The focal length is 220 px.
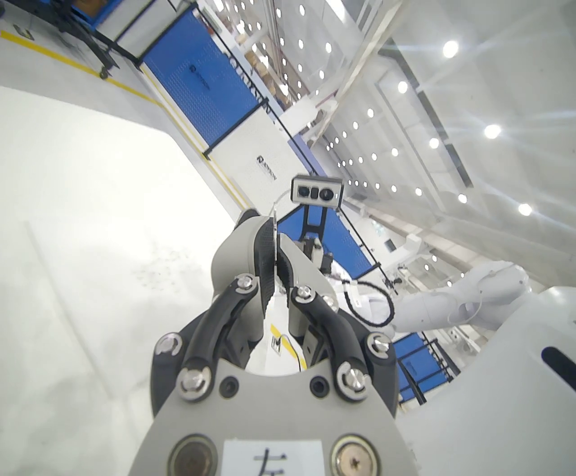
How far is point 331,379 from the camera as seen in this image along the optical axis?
0.060 metres

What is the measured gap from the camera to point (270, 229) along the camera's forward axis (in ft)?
0.393

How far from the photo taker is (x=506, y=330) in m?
0.313

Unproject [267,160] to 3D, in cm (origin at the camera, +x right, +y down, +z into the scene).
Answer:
(-16.4, -104.3, 288.6)

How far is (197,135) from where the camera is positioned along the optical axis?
2845 mm

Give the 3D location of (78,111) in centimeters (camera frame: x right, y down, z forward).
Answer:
(-34.8, -21.9, 34.3)

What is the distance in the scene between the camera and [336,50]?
175.67 inches

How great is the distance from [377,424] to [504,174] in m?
5.353

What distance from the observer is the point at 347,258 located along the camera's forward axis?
130.94 inches

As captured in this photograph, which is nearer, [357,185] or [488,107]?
[488,107]

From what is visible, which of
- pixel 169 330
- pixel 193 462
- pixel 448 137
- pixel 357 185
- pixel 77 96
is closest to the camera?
pixel 193 462

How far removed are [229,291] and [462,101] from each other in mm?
5044

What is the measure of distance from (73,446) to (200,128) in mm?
3229

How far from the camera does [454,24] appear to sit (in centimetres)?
269.7

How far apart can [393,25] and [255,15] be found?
10.893 ft

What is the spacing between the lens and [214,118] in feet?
8.998

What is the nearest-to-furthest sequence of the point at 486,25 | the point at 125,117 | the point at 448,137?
the point at 125,117
the point at 486,25
the point at 448,137

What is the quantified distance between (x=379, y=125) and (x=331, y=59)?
6.137ft

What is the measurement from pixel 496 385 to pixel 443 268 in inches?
262.46

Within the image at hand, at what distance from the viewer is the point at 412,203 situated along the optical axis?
6.145 meters

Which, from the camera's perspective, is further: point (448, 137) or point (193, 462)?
point (448, 137)

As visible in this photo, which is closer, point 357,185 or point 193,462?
point 193,462

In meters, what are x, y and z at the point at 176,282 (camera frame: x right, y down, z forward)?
(-0.162, 0.070, 0.335)
